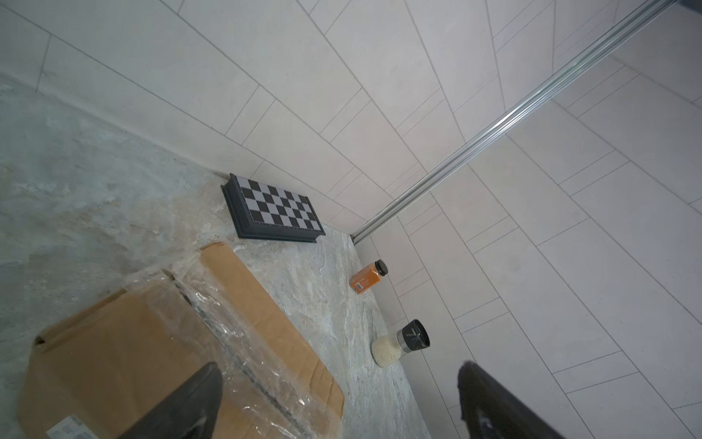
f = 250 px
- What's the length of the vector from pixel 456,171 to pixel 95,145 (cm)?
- ~84.5 cm
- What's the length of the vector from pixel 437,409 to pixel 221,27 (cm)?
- ~90.9 cm
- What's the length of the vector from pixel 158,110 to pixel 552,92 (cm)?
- ~91.7 cm
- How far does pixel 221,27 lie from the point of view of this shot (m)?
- 0.372 m, roughly.
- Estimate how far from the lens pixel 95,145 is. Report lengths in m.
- Around 0.363 m.
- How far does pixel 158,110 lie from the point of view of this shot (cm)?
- Looks like 42.7 cm.
